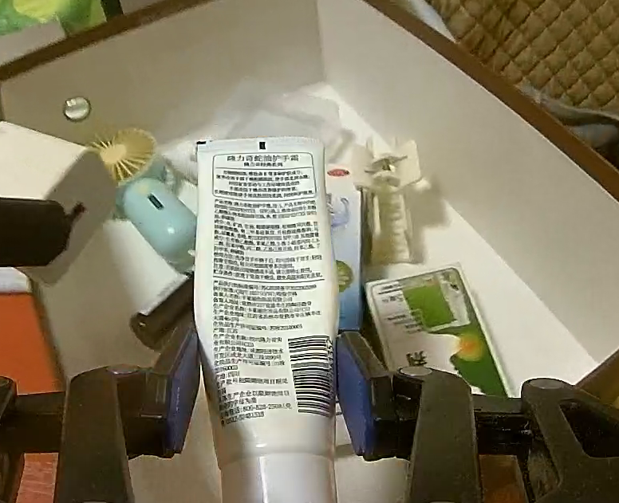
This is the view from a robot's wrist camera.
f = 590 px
Point to the green-and-white packet.
(437, 321)

Where in the image can you see the white cream tube?
(262, 281)

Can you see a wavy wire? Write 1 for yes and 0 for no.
0

Which one's nearer, point (539, 437) or point (209, 190)?
point (539, 437)

How far from the camera would you say point (178, 72) is? Report lengths in centimetres. Number only.
40.4

